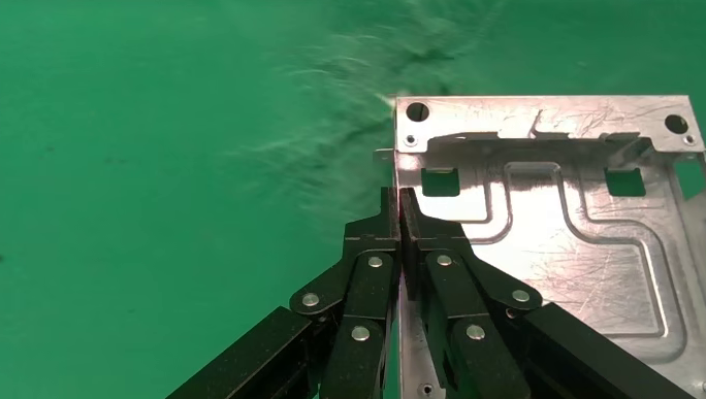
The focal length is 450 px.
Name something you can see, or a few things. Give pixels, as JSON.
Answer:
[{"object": "plate", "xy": [576, 245]}]

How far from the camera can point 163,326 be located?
170mm

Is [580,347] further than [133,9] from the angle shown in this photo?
No

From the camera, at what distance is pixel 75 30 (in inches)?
6.82

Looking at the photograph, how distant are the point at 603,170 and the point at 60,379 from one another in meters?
0.214

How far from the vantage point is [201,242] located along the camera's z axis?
17.0cm

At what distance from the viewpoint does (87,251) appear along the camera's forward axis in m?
0.174

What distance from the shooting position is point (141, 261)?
0.172 m

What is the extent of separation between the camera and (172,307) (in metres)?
0.170

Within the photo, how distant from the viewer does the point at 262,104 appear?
167mm

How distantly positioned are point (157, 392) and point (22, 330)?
5.8cm

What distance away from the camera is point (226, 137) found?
0.168m

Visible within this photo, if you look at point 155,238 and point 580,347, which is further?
point 155,238

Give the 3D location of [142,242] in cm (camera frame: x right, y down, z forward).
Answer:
(-7.8, 1.6, 17.2)

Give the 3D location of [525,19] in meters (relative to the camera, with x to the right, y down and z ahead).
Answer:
(0.062, -0.065, 0.159)

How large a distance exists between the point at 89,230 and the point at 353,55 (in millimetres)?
119

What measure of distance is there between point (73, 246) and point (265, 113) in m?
0.089
